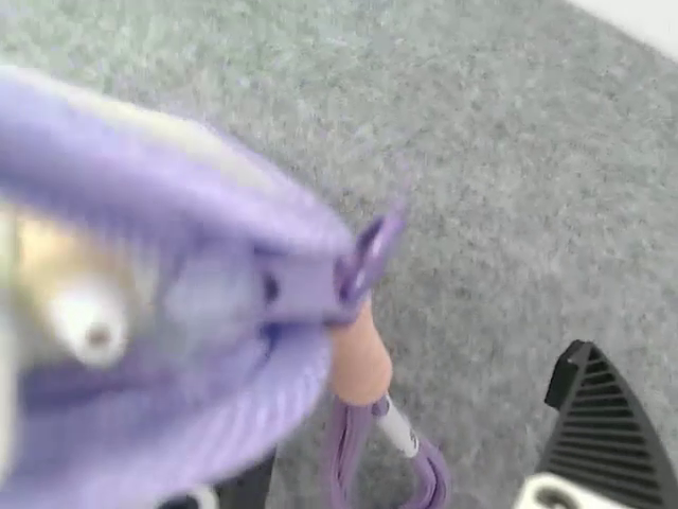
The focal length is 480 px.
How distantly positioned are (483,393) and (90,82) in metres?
0.24

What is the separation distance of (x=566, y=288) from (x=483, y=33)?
6.03 inches

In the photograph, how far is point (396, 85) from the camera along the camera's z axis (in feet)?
0.83

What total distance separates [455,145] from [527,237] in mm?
58

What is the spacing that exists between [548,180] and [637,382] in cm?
10.1

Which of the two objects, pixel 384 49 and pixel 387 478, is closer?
pixel 387 478

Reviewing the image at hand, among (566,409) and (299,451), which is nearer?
(566,409)

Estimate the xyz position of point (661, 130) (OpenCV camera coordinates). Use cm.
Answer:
(16.9, -6.7, 26.0)

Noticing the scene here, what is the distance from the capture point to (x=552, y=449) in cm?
8.6

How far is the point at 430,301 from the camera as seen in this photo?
212 mm

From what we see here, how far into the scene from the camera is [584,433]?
89 millimetres

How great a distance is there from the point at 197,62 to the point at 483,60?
0.15 metres

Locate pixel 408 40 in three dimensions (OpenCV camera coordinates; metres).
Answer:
(0.032, -0.119, 0.266)

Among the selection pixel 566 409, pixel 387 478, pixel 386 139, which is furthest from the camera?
pixel 386 139

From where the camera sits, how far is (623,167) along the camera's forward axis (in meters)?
0.25

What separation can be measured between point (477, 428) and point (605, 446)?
4.52 inches

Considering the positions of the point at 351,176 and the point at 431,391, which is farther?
the point at 351,176

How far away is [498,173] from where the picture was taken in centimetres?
24.0

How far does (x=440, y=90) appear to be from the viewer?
25.6 centimetres

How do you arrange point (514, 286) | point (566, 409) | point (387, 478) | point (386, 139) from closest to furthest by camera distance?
point (566, 409), point (387, 478), point (514, 286), point (386, 139)

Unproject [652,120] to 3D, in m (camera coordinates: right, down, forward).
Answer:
(0.165, -0.074, 0.262)

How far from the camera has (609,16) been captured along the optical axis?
0.29 meters

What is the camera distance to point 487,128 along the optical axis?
0.25 metres
